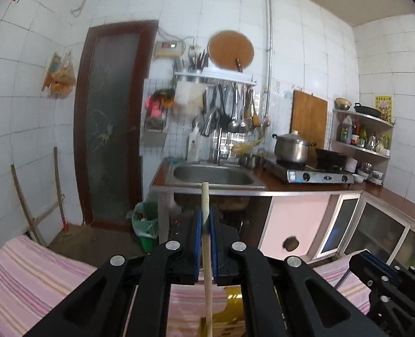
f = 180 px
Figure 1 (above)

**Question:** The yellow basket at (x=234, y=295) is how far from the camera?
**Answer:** I'd estimate 131 millimeters.

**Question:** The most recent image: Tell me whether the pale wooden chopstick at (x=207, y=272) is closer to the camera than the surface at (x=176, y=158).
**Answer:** yes

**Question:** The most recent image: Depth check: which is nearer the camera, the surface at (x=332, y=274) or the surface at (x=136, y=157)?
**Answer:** Should be the surface at (x=332, y=274).

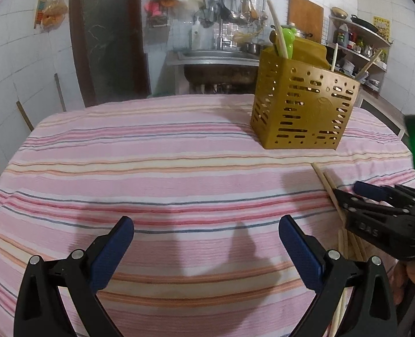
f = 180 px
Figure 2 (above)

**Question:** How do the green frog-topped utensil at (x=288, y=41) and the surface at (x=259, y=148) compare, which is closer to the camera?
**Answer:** The green frog-topped utensil at (x=288, y=41) is in front.

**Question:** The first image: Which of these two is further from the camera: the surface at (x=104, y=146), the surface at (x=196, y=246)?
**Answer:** The surface at (x=104, y=146), I'd say.

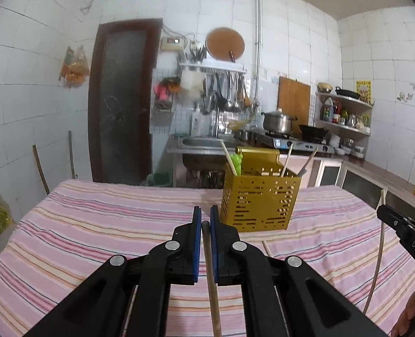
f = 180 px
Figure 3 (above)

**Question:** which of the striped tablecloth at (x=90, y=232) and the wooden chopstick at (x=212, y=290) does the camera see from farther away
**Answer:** My answer is the striped tablecloth.

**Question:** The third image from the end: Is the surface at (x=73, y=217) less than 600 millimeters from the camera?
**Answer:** no

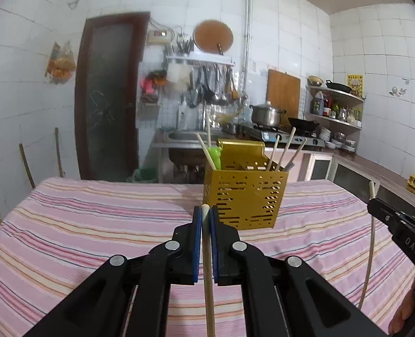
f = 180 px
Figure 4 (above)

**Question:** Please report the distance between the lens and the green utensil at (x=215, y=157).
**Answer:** The depth is 284 millimeters.

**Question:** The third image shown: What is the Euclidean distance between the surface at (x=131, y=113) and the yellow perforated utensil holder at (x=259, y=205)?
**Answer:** My estimate is 1495 millimeters.

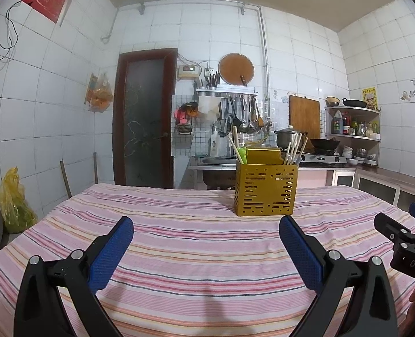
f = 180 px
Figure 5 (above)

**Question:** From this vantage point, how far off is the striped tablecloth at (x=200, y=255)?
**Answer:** I'd estimate 265 millimeters.

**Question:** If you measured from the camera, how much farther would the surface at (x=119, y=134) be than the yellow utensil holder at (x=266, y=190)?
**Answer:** Estimated 1252 millimeters.

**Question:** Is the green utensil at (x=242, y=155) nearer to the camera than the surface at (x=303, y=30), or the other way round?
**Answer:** It's the green utensil at (x=242, y=155).

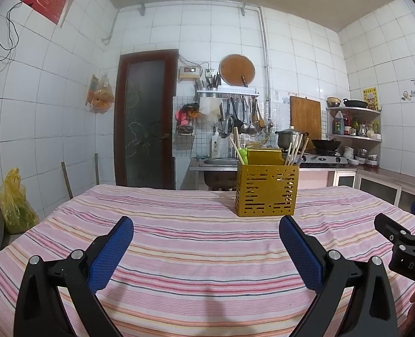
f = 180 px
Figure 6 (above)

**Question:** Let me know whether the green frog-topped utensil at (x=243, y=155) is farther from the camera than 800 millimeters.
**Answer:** no

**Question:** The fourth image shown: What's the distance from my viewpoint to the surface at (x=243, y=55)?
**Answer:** 1419 millimeters.

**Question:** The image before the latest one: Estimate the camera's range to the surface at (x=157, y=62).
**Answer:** 1562 millimeters from the camera.

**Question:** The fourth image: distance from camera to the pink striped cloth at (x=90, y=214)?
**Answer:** It's 311 millimeters away.

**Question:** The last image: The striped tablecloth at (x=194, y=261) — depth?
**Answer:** It's 250 millimeters away.

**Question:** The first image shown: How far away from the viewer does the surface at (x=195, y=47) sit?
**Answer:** Roughly 1116 millimeters from the viewpoint.

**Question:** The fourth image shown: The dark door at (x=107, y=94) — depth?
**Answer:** Depth: 1313 millimeters.

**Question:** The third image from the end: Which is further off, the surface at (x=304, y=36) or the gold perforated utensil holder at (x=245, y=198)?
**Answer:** Farther: the surface at (x=304, y=36)

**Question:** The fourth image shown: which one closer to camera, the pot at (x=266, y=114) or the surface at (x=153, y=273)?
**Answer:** Looks like the surface at (x=153, y=273).

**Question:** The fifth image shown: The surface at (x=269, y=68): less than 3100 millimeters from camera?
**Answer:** yes

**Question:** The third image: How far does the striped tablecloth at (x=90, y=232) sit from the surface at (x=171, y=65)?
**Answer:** About 1501 millimeters, straight-line.

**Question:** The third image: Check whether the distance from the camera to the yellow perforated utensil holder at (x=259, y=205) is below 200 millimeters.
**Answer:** no

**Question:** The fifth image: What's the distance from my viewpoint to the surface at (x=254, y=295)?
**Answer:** Somewhere near 175 millimeters.

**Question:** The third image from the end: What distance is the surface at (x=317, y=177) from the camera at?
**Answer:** 1389 millimeters or so.

